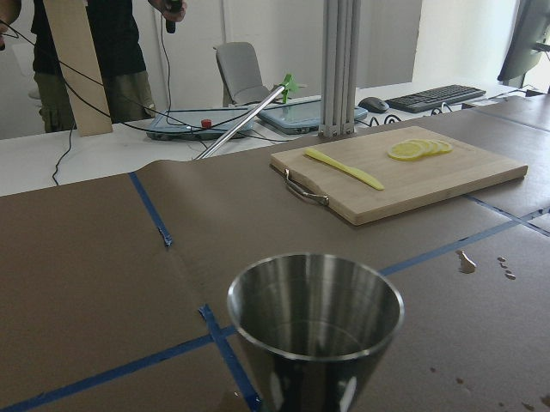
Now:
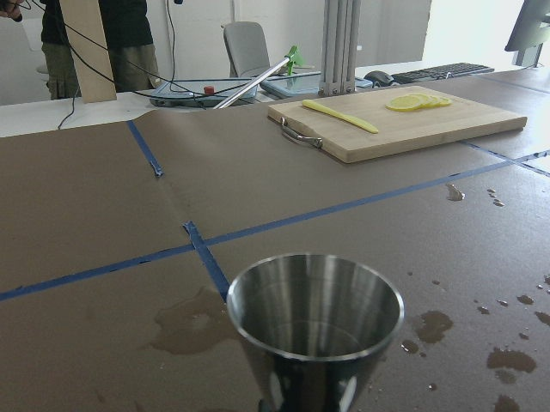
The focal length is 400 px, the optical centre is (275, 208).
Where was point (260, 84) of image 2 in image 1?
[257, 115]
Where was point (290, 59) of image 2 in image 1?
[285, 87]
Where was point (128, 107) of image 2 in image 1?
[125, 141]
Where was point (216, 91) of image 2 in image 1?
[213, 124]
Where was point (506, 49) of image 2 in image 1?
[500, 77]
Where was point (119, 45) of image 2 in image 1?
[112, 74]
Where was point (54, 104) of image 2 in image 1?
[50, 138]
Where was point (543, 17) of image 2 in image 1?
[534, 44]
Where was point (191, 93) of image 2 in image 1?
[188, 126]
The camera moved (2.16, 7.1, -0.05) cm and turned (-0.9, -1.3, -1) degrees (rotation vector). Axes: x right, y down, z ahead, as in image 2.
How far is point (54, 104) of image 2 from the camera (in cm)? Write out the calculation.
Same point in image 1: (50, 138)
Lens distortion: small
Corrected for the turn = (50, 138) rotated by (0.9, 1.3, 1) degrees = (62, 129)
Disparity in y = 129 - 104 = 25 px
Pixels from centre = 129 - 208 = -79 px
Depth = (focal length * move down - pixels from centre * move ahead) / disparity = (400 * 7.1 - (-79) * (-0.05)) / 25 = (2840 - 3.95) / 25 = 2836.05 / 25 = 113.4 cm
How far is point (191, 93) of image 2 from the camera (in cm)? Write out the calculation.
Same point in image 1: (188, 126)
Lens distortion: small
Corrected for the turn = (188, 126) rotated by (0.9, 1.3, 1) degrees = (199, 118)
Disparity in y = 118 - 93 = 25 px
Pixels from centre = 118 - 208 = -90 px
Depth = (focal length * move down - pixels from centre * move ahead) / disparity = (400 * 7.1 - (-90) * (-0.05)) / 25 = (2840 - 4.5) / 25 = 2835.5 / 25 = 113.4 cm
